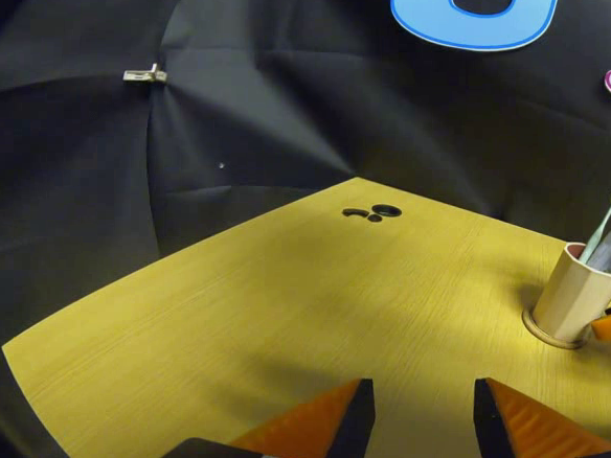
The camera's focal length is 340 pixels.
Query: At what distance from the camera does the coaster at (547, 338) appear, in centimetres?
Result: Around 27.0 centimetres.
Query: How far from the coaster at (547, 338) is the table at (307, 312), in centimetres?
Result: Approximately 26.0 centimetres.
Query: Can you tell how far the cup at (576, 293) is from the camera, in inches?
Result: Estimated at 9.4 inches.
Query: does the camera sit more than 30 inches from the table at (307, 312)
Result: no
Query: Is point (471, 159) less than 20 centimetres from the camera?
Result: no
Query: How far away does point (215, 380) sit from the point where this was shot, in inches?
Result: It's 9.5 inches away.
